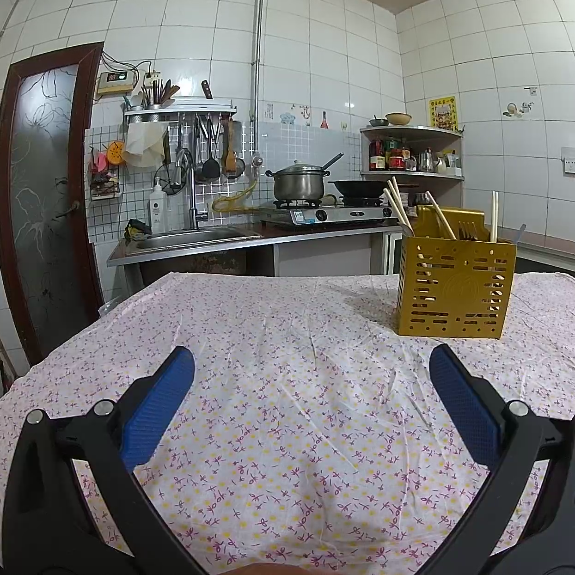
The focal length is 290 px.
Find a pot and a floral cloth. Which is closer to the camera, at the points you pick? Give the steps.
Pot: at (298, 181), depth ≈ 129.9 cm
Floral cloth: at (311, 444), depth ≈ 19.0 cm
Depths: 19.0 < 129.9
Closer: floral cloth
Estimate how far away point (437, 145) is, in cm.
185.2
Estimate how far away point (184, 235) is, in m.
1.224
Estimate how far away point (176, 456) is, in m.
0.162
